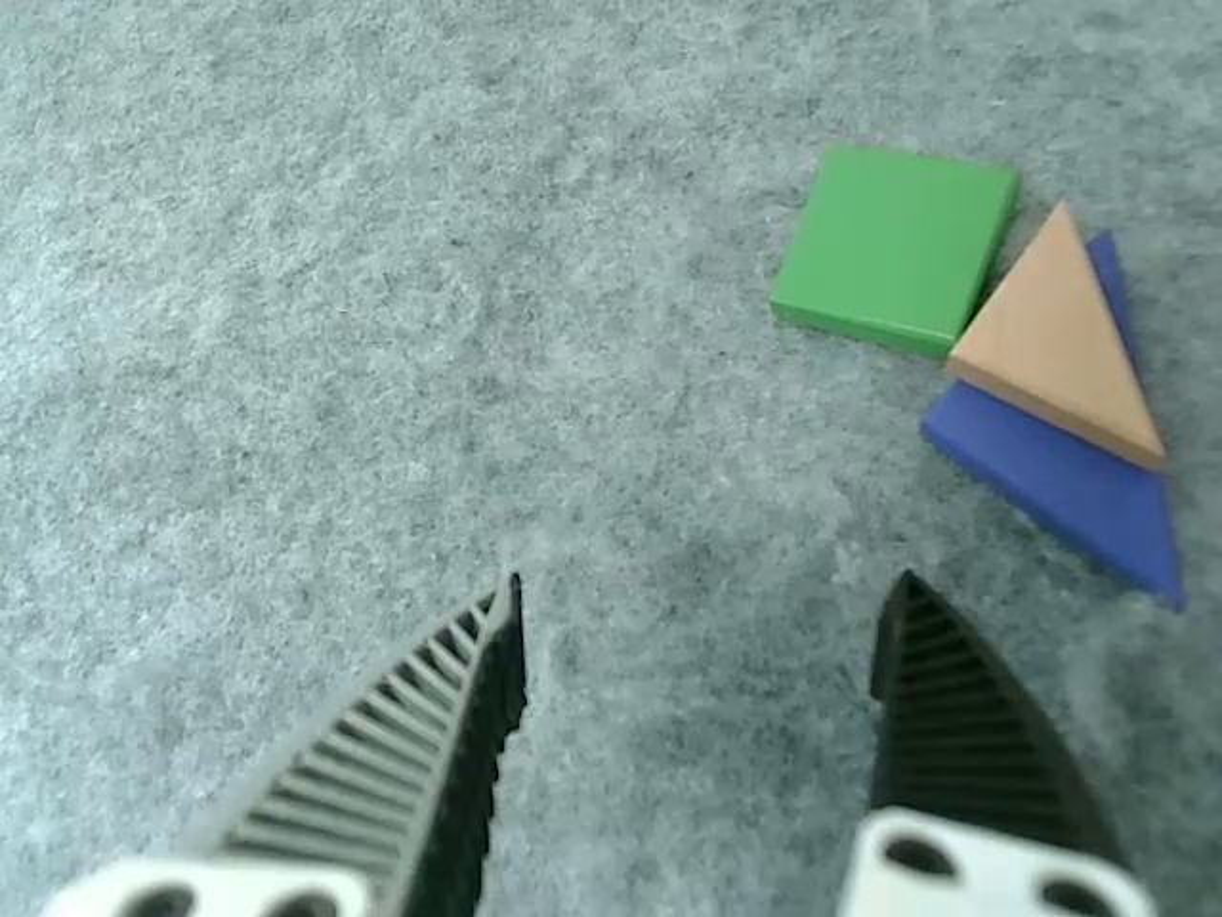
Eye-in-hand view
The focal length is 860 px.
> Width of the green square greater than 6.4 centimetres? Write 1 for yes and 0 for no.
0
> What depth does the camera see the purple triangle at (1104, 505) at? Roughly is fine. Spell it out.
fourteen centimetres
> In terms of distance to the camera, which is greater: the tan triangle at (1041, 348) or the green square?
the green square
